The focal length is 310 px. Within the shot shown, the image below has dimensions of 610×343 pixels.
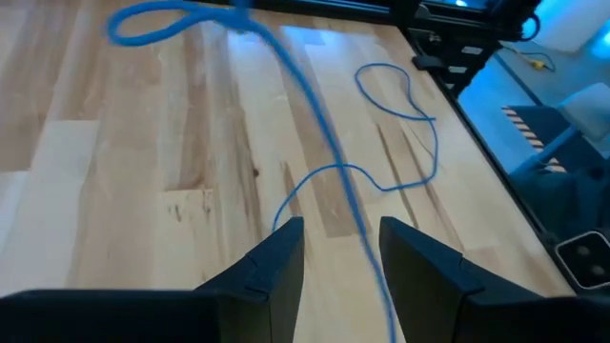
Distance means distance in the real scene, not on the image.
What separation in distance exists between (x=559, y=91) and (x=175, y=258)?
2.65m

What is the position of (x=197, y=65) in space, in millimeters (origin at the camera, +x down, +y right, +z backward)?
(-122, -122, -342)

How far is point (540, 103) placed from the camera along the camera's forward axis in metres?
1.91

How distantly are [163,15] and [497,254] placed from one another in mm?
458

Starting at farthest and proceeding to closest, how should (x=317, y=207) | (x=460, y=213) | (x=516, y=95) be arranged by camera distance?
(x=516, y=95) > (x=460, y=213) > (x=317, y=207)

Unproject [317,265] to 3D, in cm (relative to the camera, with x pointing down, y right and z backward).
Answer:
(7.1, 0.8, -24.1)

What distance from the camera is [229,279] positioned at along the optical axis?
0.06 m

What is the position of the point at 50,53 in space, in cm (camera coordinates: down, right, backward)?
(-11.8, -25.3, -29.9)

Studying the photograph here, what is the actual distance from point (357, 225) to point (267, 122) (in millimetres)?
138

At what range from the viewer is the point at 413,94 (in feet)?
1.35

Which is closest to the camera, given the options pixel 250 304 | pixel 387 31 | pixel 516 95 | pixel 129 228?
pixel 250 304

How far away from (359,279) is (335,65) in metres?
0.28

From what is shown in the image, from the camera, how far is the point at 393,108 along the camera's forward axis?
383mm

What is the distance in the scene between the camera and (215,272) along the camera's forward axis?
220 mm

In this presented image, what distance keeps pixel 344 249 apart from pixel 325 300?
0.04 m

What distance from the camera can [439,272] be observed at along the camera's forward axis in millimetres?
63

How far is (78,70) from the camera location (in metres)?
0.30

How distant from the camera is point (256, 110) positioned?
0.32 metres

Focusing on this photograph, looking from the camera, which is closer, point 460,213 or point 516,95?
point 460,213

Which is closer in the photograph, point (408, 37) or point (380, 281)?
point (380, 281)

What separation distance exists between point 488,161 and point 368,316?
0.25 metres

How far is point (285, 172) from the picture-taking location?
0.936ft

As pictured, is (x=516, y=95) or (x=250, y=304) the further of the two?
(x=516, y=95)
